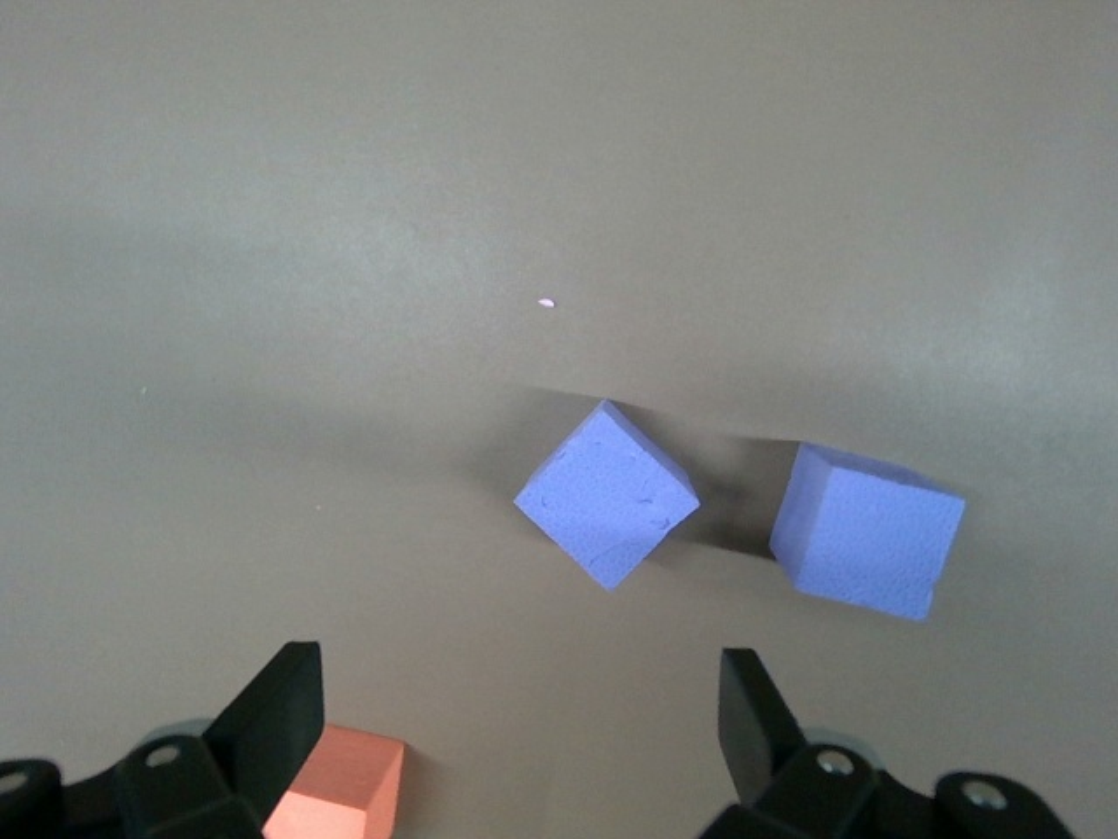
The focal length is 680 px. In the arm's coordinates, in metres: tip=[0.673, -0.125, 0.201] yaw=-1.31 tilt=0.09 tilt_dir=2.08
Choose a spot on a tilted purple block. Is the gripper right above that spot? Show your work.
Tilted purple block: pixel (607, 495)
Where the gripper would land: (568, 530)
Error right in the image ≈ 0.018 m
Error up in the image ≈ 0.016 m
Image right, in the arm's axes = (cos(yaw), sin(yaw)) = (cos(-1.31), sin(-1.31)) = (0.258, -0.966)
Image up, in the arm's axes = (-sin(yaw), cos(yaw)) = (0.966, 0.258)
Move = error right × image right + error up × image up = 0.018 × (0.258, -0.966) + 0.016 × (0.966, 0.258) = (0.020, -0.013) m
New position = tip + move = (0.673, -0.125) + (0.020, -0.013) = (0.693, -0.138) m
Distance to move = √(0.020² + (-0.013)²) = 0.024 m
Lined up (within 0.02 m)? 0.024 ≥ 0.02, so no
